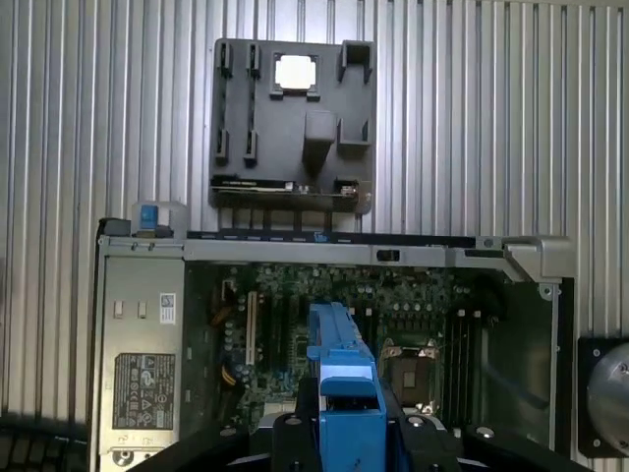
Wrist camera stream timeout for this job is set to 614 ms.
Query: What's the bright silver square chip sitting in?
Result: It's sitting in the dark grey fixture tray.
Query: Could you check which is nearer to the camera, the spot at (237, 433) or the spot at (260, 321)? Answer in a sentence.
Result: The spot at (237, 433) is closer.
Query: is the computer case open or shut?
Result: Open, insides visible
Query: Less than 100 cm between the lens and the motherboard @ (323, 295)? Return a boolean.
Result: true
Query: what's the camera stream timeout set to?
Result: 614 ms
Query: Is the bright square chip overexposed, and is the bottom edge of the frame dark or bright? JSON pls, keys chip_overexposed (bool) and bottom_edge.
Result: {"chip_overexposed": true, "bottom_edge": "dark"}
